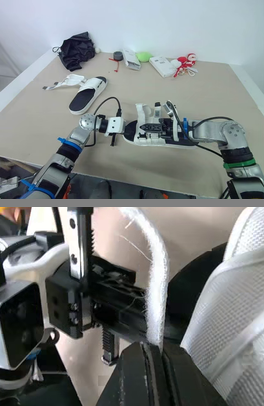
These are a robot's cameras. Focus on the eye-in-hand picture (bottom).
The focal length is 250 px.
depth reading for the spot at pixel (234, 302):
9.4 cm.
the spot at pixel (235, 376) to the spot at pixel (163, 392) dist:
3.1 cm.
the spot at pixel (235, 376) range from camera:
8.0 cm.
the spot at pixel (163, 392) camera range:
6.3 cm.
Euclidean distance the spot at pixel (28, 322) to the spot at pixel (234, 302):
11.2 cm.
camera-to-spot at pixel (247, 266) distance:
9.9 cm.
